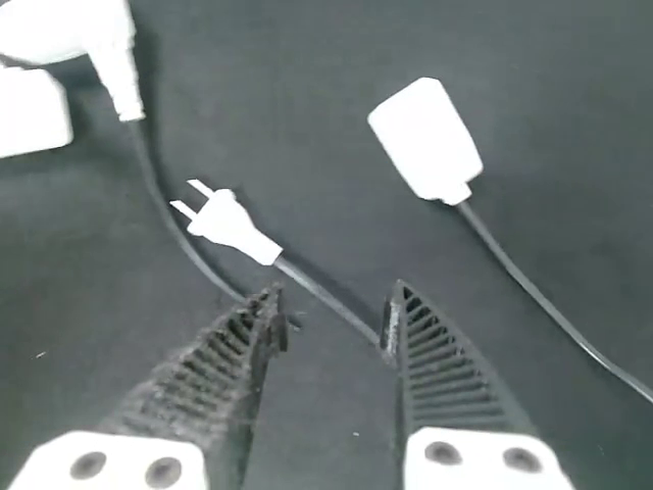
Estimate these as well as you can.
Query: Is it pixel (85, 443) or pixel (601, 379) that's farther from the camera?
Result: pixel (601, 379)
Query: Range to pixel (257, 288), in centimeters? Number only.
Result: 22.1
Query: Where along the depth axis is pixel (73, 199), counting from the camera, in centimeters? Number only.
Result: 21.9
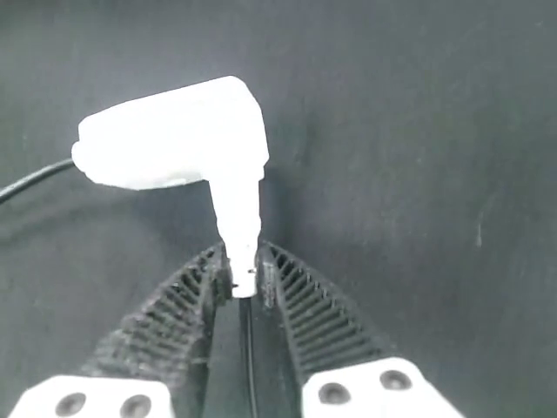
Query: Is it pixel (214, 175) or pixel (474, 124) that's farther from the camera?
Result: pixel (474, 124)
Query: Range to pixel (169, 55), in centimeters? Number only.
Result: 16.2
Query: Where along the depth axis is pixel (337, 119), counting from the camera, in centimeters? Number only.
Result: 16.2
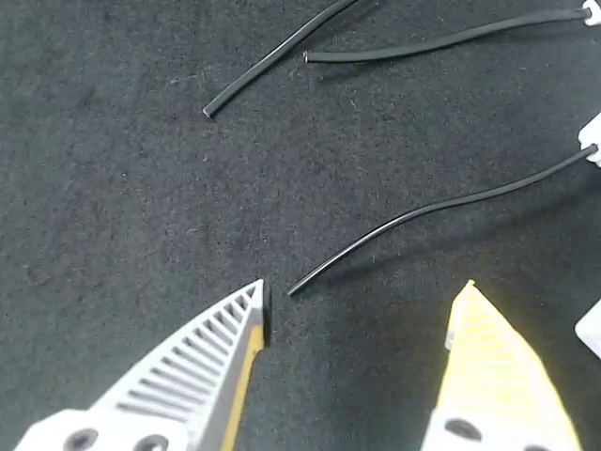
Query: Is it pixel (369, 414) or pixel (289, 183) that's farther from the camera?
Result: pixel (289, 183)
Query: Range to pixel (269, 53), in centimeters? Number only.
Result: 20.9
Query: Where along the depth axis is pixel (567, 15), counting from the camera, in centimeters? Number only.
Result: 19.7
